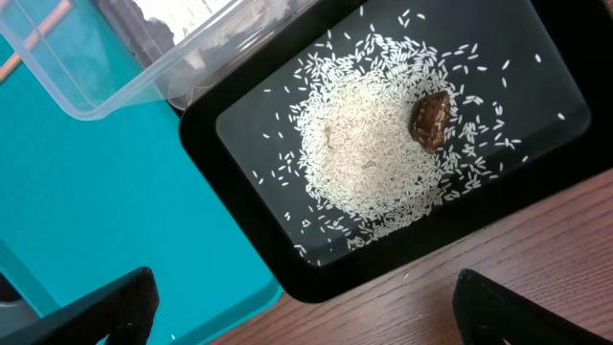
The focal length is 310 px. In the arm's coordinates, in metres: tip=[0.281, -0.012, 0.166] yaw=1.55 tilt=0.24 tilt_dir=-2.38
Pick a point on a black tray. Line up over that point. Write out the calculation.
Black tray: at (313, 283)
Where the gripper would land: (340, 162)
Error right in the picture ≈ -0.019 m
Error up in the picture ≈ -0.107 m
Picture right, in the arm's axes = (cos(yaw), sin(yaw)) = (cos(1.55), sin(1.55)) = (0.021, 1.000)
Picture up, in the arm's axes = (-sin(yaw), cos(yaw)) = (-1.000, 0.021)
Move = error right * picture right + error up * picture up = -0.019 * (0.021, 1.000) + (-0.107) * (-1.000, 0.021) = (0.107, -0.021) m
New position = tip + move = (0.281, -0.012) + (0.107, -0.021) = (0.388, -0.033) m
Length of the move = sqrt(0.107^2 + (-0.021)^2) = 0.109 m
Lined up before moving (within 0.02 m)? 0.109 >= 0.02, so no
